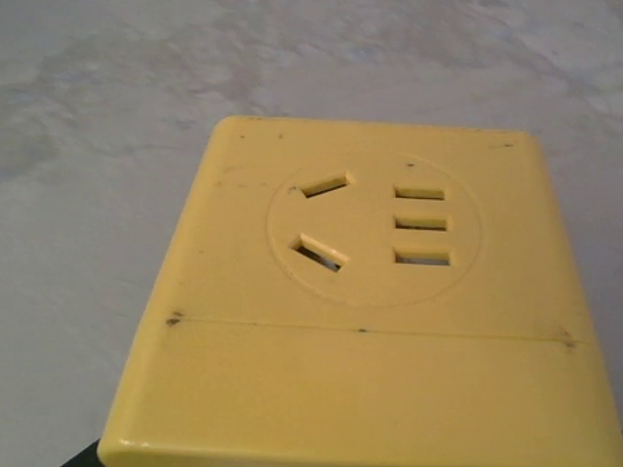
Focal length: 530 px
range to point (x=202, y=74) ... 343 mm
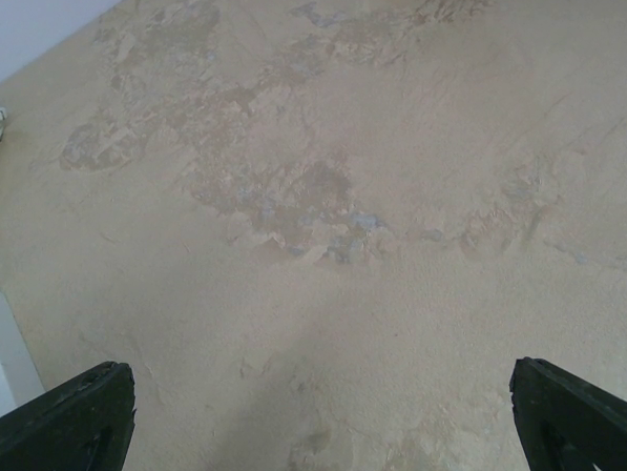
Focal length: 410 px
range to point (x=319, y=114) ... 346 mm
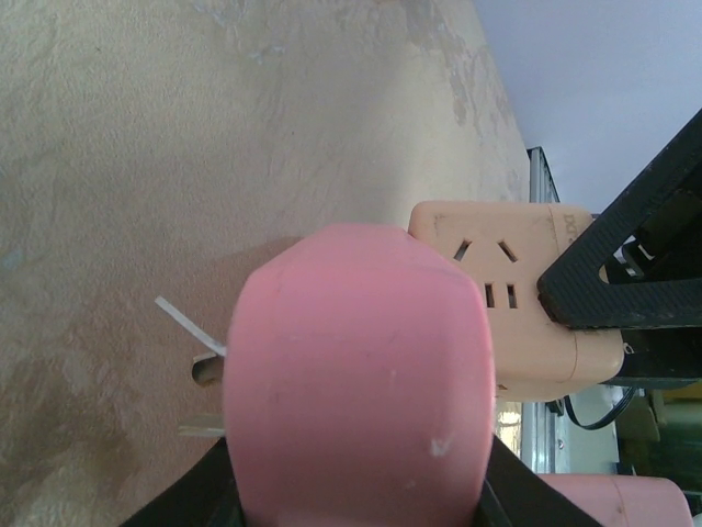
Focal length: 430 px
range to point (x=196, y=395) ... 122 mm
